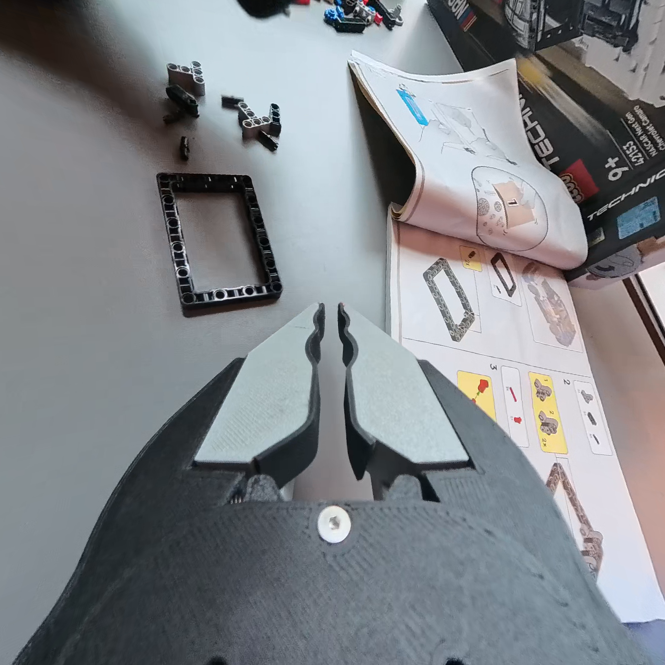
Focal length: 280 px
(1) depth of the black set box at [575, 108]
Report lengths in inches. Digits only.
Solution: 10.6
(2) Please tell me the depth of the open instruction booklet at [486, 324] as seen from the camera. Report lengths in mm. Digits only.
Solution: 216
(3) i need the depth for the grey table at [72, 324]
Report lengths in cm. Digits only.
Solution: 13.4
